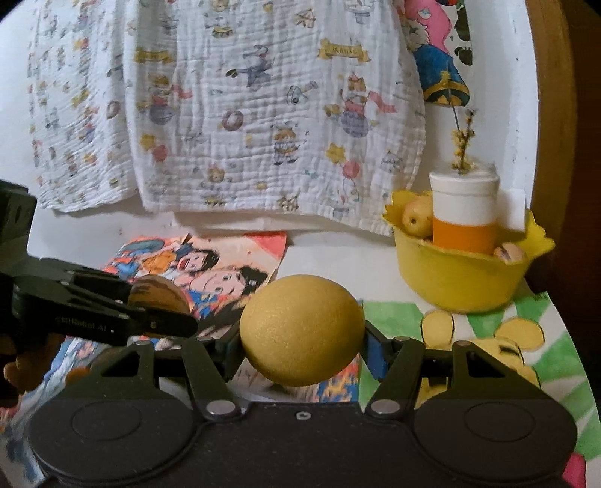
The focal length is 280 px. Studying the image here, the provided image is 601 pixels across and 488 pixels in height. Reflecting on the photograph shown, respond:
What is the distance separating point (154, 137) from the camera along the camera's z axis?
374 mm

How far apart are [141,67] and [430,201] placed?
48.1 cm

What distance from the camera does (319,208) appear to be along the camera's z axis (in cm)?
41.3

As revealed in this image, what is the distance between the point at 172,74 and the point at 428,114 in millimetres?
397

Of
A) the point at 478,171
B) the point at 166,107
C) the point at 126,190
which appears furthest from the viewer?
the point at 126,190

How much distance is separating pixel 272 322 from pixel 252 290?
0.277 metres

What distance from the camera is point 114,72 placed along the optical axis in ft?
1.127

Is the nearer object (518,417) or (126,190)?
(518,417)

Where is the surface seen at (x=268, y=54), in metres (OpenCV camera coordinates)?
(-0.051, -0.289, 0.317)

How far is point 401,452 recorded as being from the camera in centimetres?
4.1

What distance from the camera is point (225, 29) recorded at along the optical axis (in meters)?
0.302

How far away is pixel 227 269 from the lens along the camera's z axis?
43.1 cm

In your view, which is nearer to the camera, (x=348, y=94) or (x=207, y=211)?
(x=348, y=94)

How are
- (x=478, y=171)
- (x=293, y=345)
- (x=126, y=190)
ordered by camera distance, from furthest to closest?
(x=126, y=190) > (x=478, y=171) > (x=293, y=345)

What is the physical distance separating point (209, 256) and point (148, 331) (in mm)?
319

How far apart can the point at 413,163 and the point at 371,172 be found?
2.44 inches

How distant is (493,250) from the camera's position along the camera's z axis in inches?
10.45

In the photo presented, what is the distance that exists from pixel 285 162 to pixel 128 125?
11.00 inches

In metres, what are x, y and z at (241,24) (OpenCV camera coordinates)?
(-0.091, -0.343, 0.296)

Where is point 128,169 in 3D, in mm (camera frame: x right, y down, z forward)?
(-338, -172, 444)

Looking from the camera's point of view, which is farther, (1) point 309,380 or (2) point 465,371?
(1) point 309,380

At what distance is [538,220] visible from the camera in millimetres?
278

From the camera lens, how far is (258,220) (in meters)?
0.458
